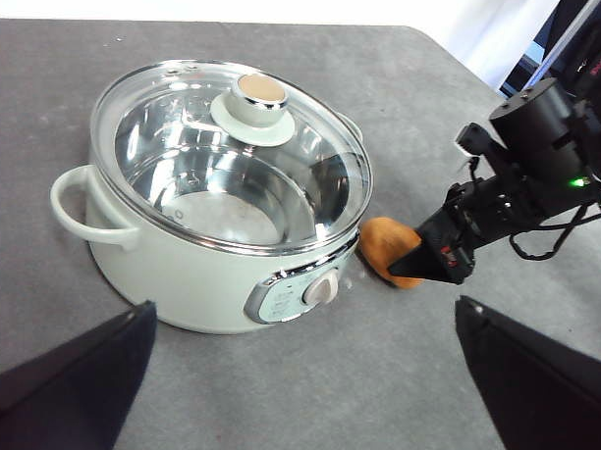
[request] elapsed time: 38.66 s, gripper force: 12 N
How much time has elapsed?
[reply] 38.66 s
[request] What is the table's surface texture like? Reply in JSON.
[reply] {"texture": "mottled grey"}
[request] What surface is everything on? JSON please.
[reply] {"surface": "table", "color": "grey"}
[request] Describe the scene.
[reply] A pale electric cooking pot with a clear glass lid sits on a grey table. To its right, a black robotic gripper is at a rounded orange-brown object. Two dark, blurry fingers show at the lower left and right edges of the view.
[request] what is distance of the pot seen at 216,197 to the camera
[reply] 50.1 centimetres
[request] How far are the pot seen at 216,197 and the spot at pixel 590,228 from each other?
[reply] 61.9 centimetres
[request] From the camera, how far is the spot at pixel 205,89?
[reply] 43.7 centimetres
